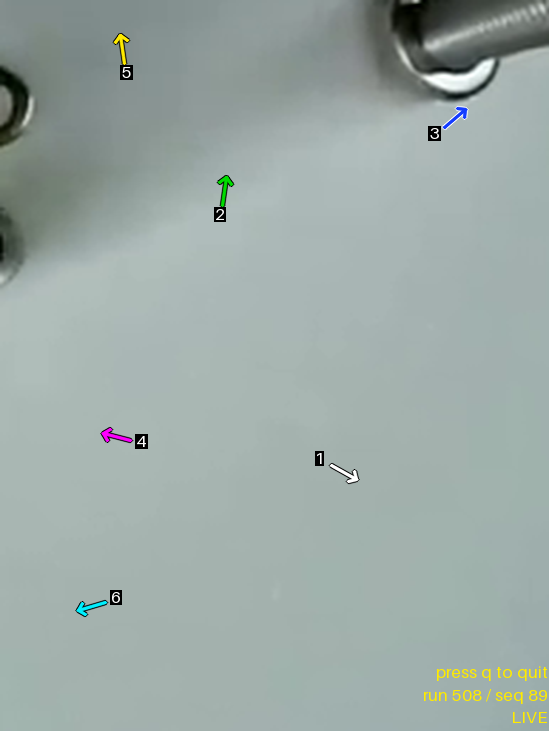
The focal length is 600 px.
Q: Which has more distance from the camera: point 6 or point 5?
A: Point 6
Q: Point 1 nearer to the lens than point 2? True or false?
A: False
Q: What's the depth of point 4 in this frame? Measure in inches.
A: 5.7 in
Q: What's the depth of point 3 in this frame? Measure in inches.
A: 6.1 in
